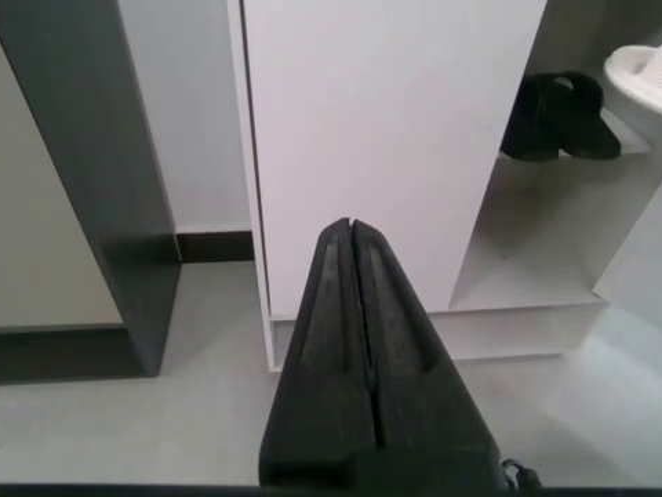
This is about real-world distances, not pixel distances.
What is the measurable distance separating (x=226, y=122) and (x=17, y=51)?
0.368 meters

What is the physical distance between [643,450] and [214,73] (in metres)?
0.845

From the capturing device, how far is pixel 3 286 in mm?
542

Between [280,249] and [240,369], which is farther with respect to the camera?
[240,369]

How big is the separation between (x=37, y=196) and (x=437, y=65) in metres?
0.416

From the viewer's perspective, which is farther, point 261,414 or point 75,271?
point 261,414

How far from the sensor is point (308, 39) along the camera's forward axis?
0.380 meters

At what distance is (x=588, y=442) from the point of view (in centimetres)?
68.5

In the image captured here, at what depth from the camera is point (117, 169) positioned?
0.580 meters

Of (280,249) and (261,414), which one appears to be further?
(261,414)

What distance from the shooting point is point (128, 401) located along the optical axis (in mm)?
691

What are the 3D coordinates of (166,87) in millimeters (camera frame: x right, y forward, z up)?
(-251, 680, 243)

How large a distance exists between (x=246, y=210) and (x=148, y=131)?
21.9 centimetres

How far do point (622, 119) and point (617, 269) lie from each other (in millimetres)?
205

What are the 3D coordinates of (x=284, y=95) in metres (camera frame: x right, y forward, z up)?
(-0.043, 0.411, 0.138)

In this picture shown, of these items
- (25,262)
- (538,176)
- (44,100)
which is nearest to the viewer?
(44,100)

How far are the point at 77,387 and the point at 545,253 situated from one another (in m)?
0.781

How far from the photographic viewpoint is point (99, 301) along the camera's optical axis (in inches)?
22.62

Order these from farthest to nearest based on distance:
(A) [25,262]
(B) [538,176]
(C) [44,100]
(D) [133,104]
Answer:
(B) [538,176] → (D) [133,104] → (A) [25,262] → (C) [44,100]

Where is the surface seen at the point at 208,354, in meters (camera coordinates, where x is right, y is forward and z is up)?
(-0.210, 0.762, -0.180)

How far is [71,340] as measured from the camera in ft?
2.061

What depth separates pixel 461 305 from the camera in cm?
67.2

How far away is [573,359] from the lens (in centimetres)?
78.3
